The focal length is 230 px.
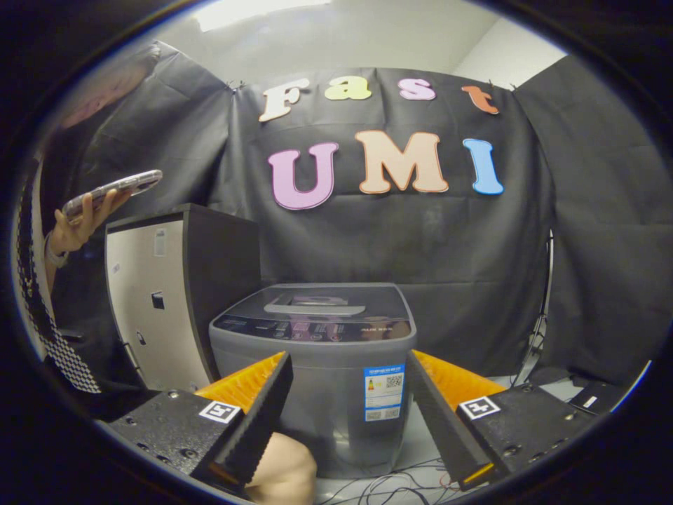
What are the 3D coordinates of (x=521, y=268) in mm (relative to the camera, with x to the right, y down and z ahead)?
(623, 57, 591)

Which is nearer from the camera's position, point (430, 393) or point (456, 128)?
point (430, 393)

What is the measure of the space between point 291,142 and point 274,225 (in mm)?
366

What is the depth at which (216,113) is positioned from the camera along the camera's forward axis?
0.68 metres

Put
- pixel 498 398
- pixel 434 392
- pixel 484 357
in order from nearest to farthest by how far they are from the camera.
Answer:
pixel 498 398 → pixel 434 392 → pixel 484 357

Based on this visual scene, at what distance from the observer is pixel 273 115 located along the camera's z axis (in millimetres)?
797

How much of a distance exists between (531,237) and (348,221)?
644 millimetres

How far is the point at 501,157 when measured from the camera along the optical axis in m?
0.59

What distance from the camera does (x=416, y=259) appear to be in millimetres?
663

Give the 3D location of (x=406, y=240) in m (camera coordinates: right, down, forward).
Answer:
(0.209, -0.044, 0.668)

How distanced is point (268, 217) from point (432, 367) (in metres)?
0.73

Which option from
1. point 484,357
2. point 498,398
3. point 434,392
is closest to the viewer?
point 498,398

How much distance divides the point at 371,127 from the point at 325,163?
0.22m

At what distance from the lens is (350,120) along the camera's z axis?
0.70 metres

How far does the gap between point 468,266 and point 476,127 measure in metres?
0.60

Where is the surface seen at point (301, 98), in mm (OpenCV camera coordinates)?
(-166, -762, 770)

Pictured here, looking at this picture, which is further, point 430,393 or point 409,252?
point 409,252

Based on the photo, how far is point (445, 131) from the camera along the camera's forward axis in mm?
633

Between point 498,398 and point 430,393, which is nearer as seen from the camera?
point 498,398

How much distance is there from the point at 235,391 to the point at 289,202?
0.72m

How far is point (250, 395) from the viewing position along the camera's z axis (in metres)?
0.08

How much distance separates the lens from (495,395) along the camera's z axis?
0.06 meters

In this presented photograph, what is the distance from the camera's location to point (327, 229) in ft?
2.35
